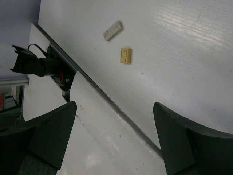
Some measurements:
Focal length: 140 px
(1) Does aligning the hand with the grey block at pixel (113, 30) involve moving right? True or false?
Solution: false
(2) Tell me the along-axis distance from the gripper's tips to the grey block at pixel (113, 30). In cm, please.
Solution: roughly 22.9 cm
